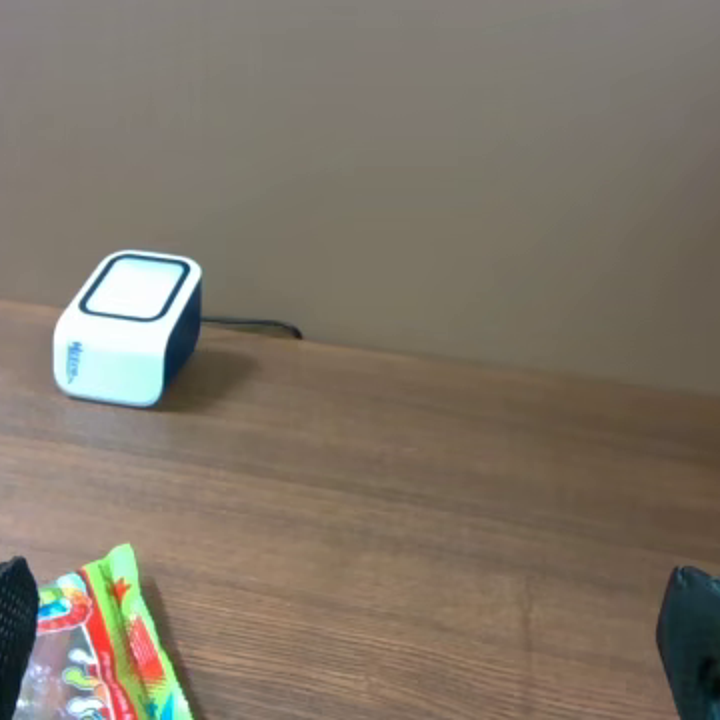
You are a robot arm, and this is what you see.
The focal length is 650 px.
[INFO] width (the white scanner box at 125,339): 10.5 centimetres.
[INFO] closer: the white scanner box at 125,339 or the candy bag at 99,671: The candy bag.
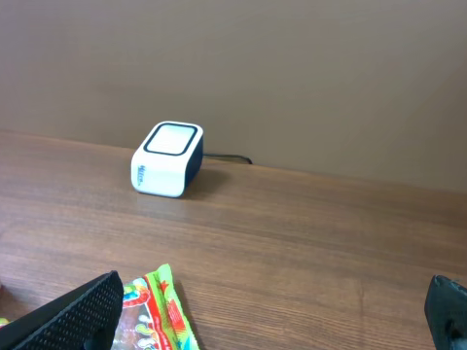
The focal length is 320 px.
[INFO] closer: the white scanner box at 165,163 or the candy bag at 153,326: The candy bag.
